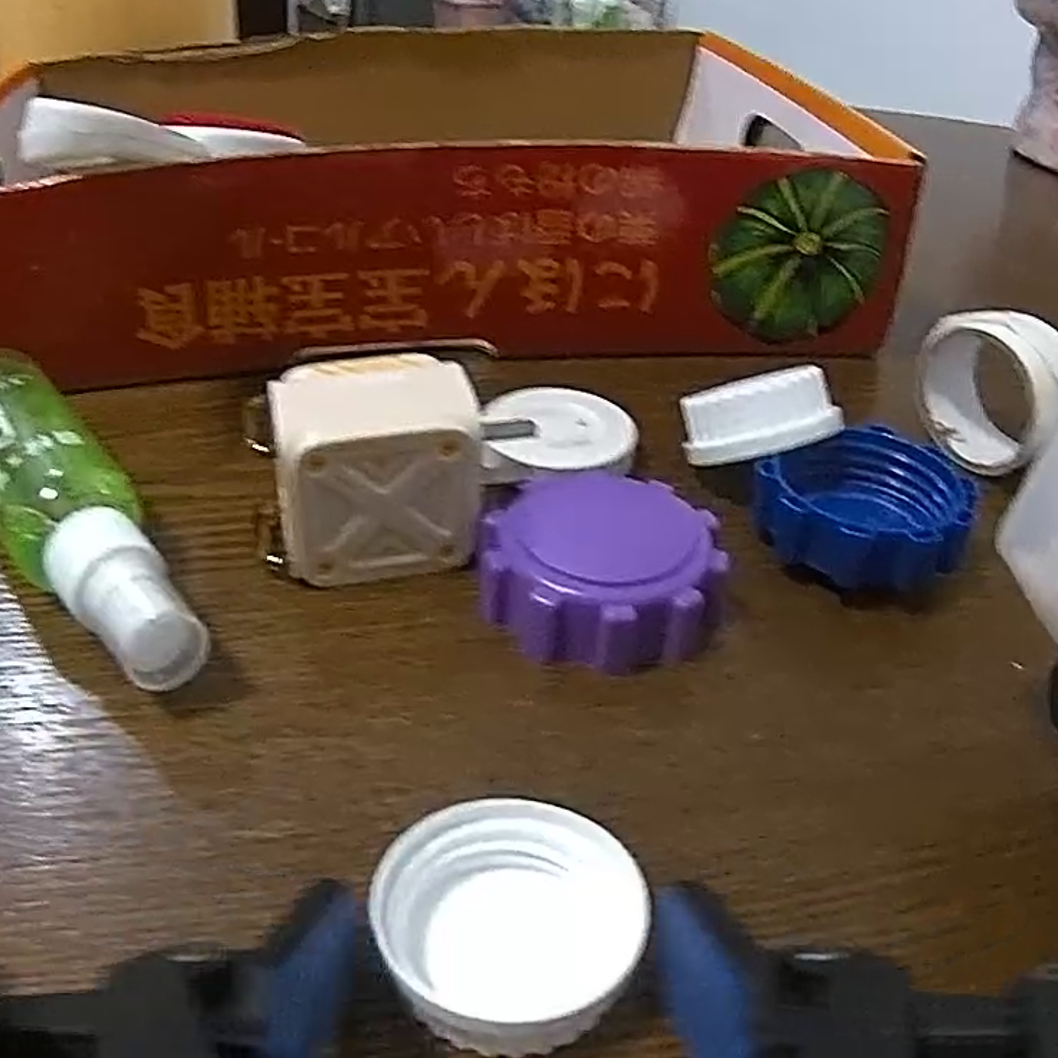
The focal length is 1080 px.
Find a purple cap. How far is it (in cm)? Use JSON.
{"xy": [602, 573], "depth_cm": 21.4}
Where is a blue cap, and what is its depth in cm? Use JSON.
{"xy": [863, 507], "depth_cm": 24.4}
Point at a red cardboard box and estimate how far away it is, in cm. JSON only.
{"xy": [371, 296], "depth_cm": 29.7}
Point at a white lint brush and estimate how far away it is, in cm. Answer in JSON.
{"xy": [142, 132], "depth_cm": 23.0}
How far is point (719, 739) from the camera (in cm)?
20.6
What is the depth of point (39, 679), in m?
0.21
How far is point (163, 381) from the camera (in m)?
0.31
